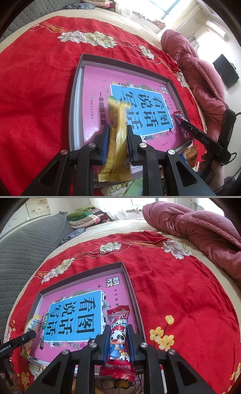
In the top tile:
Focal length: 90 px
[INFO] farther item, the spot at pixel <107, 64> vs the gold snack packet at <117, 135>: the spot at pixel <107, 64>
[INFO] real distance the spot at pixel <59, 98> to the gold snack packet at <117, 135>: 4.1 inches
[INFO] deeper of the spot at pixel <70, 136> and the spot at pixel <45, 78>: the spot at pixel <45, 78>
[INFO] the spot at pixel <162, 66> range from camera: 14.8 inches
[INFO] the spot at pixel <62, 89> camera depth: 5.2 inches
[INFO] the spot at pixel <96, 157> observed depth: 2.6 inches
